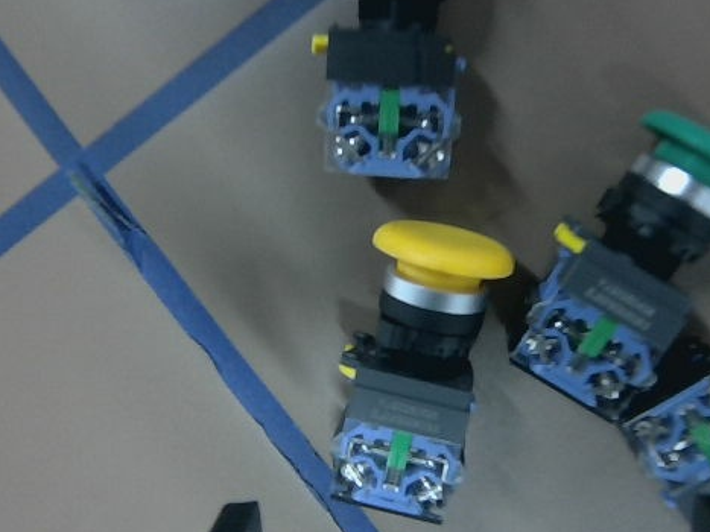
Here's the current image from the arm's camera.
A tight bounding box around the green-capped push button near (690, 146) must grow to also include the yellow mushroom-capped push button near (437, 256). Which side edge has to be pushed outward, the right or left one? left
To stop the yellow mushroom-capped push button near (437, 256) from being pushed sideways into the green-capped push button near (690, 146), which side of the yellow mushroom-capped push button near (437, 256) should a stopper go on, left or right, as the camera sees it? right
